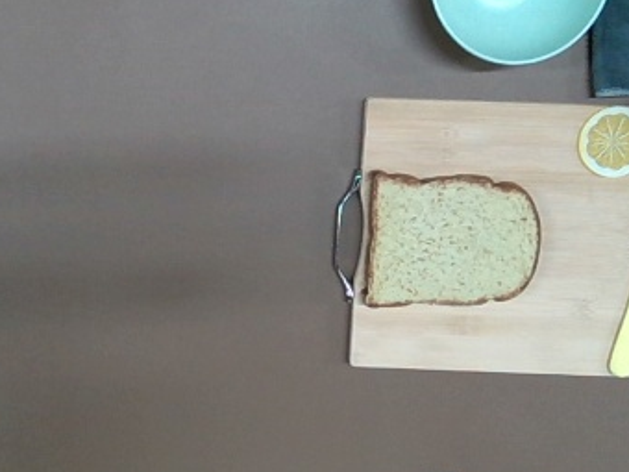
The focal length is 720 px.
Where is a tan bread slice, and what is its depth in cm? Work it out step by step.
Pixel: (450, 241)
Opposite edges: (361, 238), (539, 238)
Size in pixels = 539 - 361 = 178 px
Actual size ≈ 15.1 cm
Depth = focal length · actual size / size in pixels = 720 · 15.1 / 178 = 61.1 cm
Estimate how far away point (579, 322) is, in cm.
62.6
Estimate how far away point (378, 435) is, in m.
0.663
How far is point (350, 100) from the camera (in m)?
0.592
